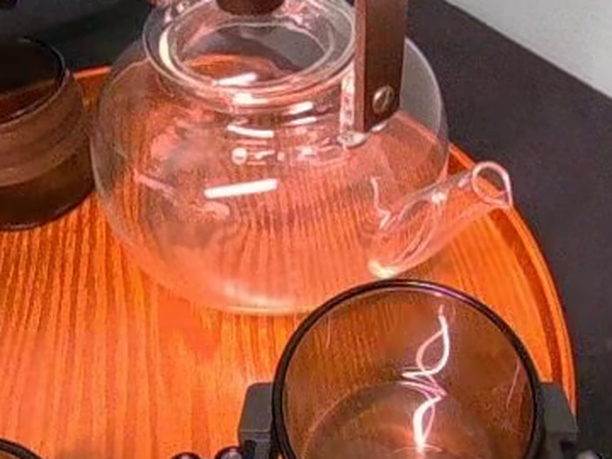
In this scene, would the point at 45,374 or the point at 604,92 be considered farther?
the point at 604,92

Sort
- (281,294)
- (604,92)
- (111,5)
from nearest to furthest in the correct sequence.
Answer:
(281,294) < (604,92) < (111,5)

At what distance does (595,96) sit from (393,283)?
0.819ft

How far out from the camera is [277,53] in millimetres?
233

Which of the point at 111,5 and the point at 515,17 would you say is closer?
the point at 515,17

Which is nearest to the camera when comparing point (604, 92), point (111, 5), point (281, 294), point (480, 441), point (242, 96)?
point (480, 441)

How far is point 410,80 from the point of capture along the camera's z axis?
25.2 cm

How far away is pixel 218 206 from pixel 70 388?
90 millimetres

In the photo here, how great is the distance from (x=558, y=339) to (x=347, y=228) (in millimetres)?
89

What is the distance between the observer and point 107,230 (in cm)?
31.5

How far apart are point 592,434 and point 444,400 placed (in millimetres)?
72

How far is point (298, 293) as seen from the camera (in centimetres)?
25.4

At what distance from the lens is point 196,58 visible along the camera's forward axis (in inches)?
9.38

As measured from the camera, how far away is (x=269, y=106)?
22.6cm

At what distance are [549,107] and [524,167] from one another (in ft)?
0.185

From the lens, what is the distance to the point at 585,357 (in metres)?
0.255

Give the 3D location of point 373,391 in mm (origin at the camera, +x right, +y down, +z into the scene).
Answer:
(21, 50, 208)

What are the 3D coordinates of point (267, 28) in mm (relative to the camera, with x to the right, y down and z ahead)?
(-13, -71, 236)

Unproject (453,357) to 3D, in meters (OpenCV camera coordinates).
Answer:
(0.043, 0.038, 0.195)

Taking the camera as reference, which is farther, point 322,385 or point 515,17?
point 515,17

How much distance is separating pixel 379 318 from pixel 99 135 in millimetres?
141

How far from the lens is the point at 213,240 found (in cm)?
24.5

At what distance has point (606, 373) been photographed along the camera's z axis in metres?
0.250
